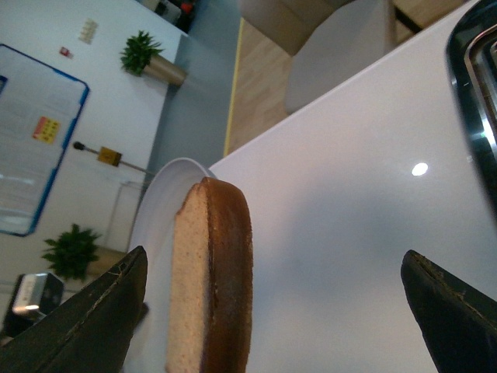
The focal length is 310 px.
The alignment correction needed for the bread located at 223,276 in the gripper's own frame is 1 inch left and 1 inch down.
